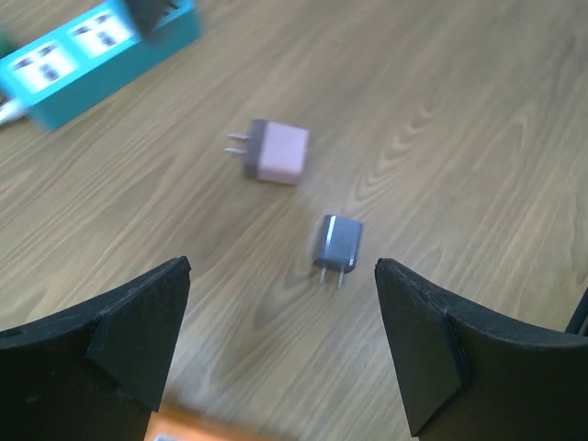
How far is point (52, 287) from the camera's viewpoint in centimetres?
24.9

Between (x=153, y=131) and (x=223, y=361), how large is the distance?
188 millimetres

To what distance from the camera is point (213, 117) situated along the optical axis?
300 mm

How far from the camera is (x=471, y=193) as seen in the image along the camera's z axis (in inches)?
11.86

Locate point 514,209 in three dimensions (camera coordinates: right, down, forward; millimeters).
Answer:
(184, -14, 300)

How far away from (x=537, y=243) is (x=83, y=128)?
0.382 m

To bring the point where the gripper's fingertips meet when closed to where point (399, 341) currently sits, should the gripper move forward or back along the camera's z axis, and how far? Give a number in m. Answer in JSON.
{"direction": "back", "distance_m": 0.028}

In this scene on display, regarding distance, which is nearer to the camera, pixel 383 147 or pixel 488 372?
pixel 488 372

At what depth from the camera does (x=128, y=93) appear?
300mm

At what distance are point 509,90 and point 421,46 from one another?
9.3cm

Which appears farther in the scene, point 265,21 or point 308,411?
point 265,21

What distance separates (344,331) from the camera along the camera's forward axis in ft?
0.850

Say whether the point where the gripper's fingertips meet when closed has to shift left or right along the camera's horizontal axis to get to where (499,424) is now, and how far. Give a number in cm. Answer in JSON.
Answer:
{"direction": "right", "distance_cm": 4.4}

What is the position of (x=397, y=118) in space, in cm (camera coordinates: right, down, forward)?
(8.9, -9.5, 31.7)

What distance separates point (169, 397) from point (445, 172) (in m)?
0.273

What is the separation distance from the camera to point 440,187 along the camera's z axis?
0.985ft

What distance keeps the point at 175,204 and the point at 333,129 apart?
0.144 metres

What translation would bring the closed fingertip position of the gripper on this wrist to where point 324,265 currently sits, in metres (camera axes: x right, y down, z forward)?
(0.026, 0.013, 0.109)

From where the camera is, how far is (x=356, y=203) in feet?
0.948

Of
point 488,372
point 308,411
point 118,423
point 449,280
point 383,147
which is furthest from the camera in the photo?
point 383,147

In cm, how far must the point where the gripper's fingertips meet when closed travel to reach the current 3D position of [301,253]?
12.4

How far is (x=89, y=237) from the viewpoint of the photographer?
26.2cm

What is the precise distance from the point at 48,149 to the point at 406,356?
0.301 m

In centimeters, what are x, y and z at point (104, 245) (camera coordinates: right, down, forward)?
(-14.1, 1.5, 26.1)

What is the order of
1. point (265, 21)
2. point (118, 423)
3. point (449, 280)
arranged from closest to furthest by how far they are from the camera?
1. point (118, 423)
2. point (449, 280)
3. point (265, 21)

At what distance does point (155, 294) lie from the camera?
0.380 feet

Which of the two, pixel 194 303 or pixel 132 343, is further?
pixel 194 303
